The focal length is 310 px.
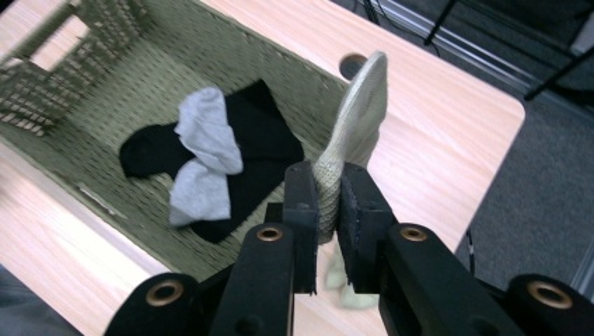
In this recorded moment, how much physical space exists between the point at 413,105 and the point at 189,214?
35.0 cm

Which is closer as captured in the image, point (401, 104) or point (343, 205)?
point (343, 205)

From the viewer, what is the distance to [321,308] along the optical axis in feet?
1.27

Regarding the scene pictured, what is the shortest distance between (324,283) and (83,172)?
363mm

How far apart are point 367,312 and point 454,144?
26.0 centimetres

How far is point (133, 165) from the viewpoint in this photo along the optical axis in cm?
41.6

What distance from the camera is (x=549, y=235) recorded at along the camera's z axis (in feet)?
3.41

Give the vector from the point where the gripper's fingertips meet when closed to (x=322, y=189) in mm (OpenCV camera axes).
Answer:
(0, 1, -11)

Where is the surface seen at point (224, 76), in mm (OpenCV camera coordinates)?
(-109, -139, 462)

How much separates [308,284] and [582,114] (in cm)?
151.9

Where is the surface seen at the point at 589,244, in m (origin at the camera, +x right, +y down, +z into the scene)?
(0.994, 0.261, 1.029)

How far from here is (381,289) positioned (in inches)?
3.00

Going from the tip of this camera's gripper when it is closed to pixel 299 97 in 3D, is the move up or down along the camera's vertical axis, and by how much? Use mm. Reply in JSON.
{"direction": "up", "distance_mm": 102}

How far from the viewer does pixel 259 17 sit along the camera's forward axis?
0.49m

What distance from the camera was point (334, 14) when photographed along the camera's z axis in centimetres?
48.8

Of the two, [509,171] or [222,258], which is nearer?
[222,258]

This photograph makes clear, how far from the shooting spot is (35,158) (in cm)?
32.9

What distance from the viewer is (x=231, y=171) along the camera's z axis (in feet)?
1.32

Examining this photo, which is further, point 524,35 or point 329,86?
point 524,35

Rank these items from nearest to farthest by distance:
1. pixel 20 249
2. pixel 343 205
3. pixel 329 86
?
pixel 343 205 → pixel 329 86 → pixel 20 249

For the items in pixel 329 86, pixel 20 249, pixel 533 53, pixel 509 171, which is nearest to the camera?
pixel 329 86

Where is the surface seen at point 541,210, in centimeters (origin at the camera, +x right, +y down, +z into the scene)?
(85.9, 15.1, 105.9)

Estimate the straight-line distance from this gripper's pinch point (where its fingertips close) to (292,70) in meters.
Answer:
0.28

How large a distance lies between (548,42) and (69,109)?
1.54m

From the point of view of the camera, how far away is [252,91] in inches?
17.39

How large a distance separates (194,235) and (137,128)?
18.2 cm

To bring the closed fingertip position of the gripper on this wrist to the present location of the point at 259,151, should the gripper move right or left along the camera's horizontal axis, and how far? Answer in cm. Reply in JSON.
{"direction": "left", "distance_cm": 5.9}
